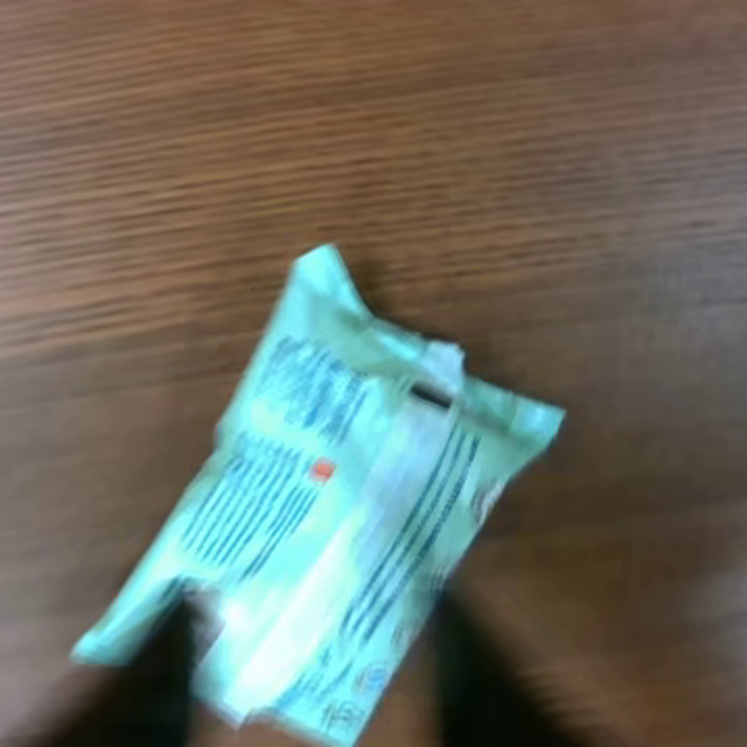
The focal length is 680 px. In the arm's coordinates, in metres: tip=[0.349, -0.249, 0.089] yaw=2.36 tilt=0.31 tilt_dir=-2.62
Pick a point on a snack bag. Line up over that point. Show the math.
Snack bag: pixel (374, 447)
Going straight down, the gripper lands at: (293, 483)
Error right in the image ≈ 0.018 m
Error up in the image ≈ 0.008 m
Image right, in the arm's axes = (cos(yaw), sin(yaw)) = (cos(2.36), sin(2.36)) = (-0.710, 0.704)
Image up, in the arm's axes = (-sin(yaw), cos(yaw)) = (-0.704, -0.710)
Move = error right × image right + error up × image up = 0.018 × (-0.710, 0.704) + 0.008 × (-0.704, -0.710) = (-0.018, 0.007) m
New position = tip + move = (0.349, -0.249) + (-0.018, 0.007) = (0.331, -0.242) m
Length of the move = √((-0.018)² + 0.007²) = 0.019 m
Lined up before moving (within 0.02 m)? 0.019 < 0.02, so yes
